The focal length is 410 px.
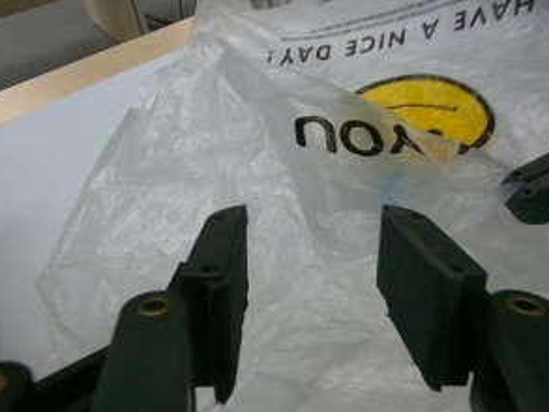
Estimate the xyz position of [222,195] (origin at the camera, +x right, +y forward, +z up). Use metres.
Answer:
(-0.034, 0.269, 0.007)

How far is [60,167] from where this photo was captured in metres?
0.30

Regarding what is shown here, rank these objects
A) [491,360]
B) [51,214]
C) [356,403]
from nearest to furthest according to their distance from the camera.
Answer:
1. [491,360]
2. [356,403]
3. [51,214]

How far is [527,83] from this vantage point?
338mm

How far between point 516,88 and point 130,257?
326mm

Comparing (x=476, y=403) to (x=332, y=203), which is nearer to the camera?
(x=476, y=403)

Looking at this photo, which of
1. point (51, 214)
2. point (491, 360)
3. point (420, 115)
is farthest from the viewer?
point (420, 115)

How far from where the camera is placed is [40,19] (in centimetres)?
205.1

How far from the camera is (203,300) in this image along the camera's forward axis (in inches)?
2.95

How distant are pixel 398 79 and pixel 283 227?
0.17 meters

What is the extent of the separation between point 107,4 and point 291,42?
1.68 metres

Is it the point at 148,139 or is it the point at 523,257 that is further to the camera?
the point at 148,139

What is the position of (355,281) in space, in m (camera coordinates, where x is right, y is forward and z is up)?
(0.046, 0.229, -0.043)

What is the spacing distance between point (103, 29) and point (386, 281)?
215.6cm

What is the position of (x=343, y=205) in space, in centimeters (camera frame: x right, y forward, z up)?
(4.4, 25.5, 0.1)

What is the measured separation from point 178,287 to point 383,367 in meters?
0.15

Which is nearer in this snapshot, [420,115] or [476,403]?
[476,403]

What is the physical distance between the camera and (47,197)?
283mm

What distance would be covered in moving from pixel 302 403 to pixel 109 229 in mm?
159

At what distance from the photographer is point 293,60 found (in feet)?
1.14

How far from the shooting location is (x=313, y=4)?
34.7cm

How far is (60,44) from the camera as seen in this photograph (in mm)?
1880

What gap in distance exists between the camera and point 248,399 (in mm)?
191
